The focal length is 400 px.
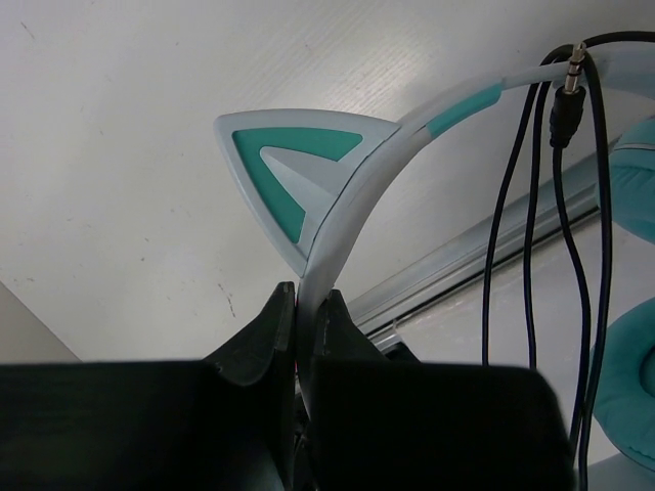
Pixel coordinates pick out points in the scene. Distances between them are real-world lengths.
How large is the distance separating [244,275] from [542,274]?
265 millimetres

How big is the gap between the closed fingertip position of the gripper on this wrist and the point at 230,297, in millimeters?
281

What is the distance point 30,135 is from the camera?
40.0cm

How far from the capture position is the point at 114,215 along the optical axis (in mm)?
412

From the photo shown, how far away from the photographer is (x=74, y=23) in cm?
33.9

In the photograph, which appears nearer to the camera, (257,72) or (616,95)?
(616,95)

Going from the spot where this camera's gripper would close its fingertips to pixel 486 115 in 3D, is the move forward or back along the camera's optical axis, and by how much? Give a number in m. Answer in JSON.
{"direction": "forward", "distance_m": 0.132}

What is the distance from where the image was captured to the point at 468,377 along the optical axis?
34mm

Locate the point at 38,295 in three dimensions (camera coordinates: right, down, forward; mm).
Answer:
(-361, 57, 496)

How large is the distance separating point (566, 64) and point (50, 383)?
135 millimetres

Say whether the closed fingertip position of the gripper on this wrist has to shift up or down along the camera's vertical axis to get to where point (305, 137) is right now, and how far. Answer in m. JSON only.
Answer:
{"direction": "up", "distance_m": 0.048}

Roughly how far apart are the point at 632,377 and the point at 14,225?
1.879 feet

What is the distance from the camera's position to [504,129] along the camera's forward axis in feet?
0.926

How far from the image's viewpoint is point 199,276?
0.413 meters

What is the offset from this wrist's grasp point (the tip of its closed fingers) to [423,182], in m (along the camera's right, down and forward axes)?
(0.081, -0.069, 0.164)

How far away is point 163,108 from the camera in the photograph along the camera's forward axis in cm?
34.8

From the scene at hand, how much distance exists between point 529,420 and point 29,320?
621 millimetres

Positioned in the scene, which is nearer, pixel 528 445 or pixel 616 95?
pixel 528 445

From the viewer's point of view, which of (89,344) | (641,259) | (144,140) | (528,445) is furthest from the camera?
(89,344)

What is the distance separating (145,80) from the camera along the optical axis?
1.122ft

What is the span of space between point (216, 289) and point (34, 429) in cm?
39.5

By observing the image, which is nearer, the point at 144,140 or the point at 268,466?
the point at 268,466

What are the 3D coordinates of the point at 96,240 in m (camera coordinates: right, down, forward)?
(-0.250, -0.009, 0.432)

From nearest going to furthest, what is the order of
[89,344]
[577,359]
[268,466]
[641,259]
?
[268,466] < [641,259] < [577,359] < [89,344]

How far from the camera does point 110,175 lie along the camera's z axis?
0.392 meters

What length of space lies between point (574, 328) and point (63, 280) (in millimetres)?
535

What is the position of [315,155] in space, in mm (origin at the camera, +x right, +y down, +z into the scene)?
(-3, -27, 115)
